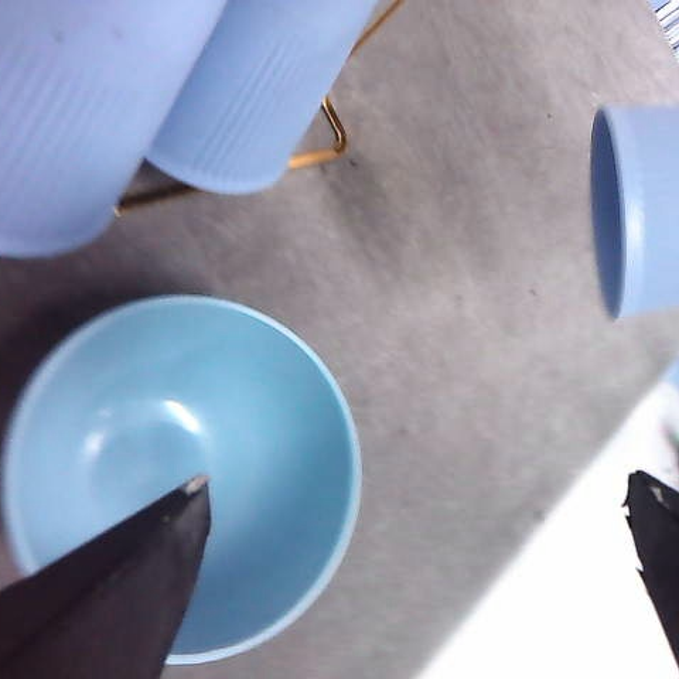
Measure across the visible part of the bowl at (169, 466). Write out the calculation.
True span ≈ 11.9 cm
Opposite edges: (32, 375), (339, 565)
Span in the image = √((339 - 32)² + (565 - 375)²) = 361 px
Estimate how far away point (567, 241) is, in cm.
52.8
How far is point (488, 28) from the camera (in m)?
0.546
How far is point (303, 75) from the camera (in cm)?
23.2
